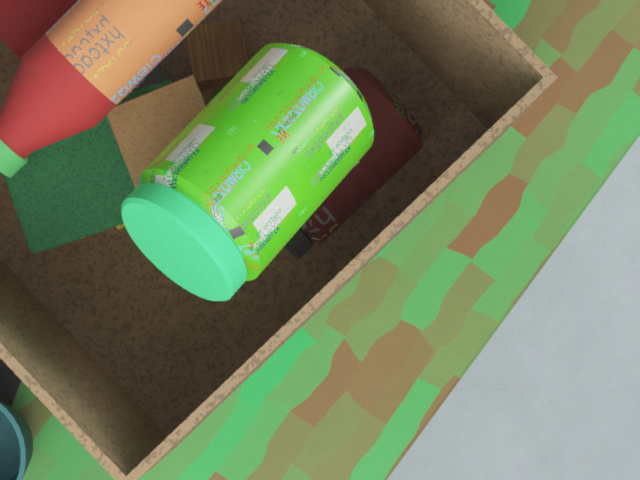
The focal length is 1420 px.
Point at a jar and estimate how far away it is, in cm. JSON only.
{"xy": [249, 170], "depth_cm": 70.2}
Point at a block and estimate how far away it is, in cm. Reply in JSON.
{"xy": [217, 52], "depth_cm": 90.2}
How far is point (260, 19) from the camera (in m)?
0.939
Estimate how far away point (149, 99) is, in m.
0.806
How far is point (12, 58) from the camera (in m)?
0.938
